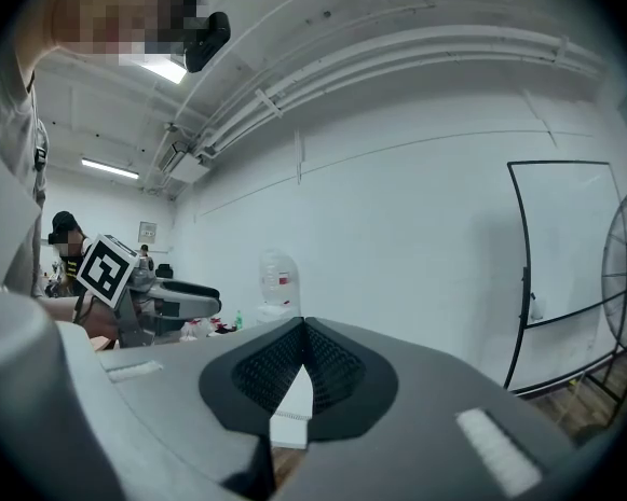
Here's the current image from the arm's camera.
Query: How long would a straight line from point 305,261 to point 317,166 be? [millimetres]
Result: Just about 924 mm.
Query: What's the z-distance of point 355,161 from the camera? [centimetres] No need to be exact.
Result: Estimated at 128 cm.
